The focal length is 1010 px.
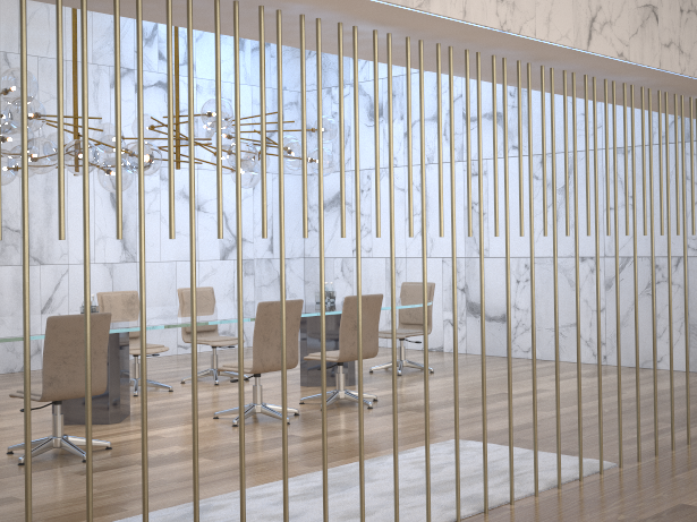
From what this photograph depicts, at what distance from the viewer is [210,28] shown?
4.87 metres

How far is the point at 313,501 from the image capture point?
560cm

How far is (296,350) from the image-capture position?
833 centimetres

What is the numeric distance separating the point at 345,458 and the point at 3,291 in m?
6.32

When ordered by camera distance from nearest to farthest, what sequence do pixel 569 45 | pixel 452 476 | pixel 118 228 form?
pixel 118 228 < pixel 569 45 < pixel 452 476

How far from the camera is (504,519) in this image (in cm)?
526

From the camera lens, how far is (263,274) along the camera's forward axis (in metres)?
14.5

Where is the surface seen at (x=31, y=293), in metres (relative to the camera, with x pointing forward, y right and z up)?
(11.86, -3.76, -0.39)

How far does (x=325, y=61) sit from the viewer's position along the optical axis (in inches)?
579

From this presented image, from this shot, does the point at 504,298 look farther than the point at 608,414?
Yes

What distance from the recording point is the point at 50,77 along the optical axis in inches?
474

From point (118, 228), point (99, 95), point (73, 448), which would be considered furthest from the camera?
point (99, 95)

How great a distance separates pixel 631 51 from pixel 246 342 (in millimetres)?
9204

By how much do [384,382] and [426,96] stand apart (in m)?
4.58

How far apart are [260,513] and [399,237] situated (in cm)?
873

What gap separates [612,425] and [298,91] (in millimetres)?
8571

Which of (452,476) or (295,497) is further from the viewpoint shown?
(452,476)

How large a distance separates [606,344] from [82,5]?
9196mm

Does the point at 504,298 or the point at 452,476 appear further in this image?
the point at 504,298

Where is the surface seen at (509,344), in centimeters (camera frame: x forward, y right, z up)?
(553, 88, -46)

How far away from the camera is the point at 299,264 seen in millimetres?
15052

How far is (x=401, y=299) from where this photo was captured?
10907 mm

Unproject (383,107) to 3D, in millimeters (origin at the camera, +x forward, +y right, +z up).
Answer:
(13960, 489, 2149)
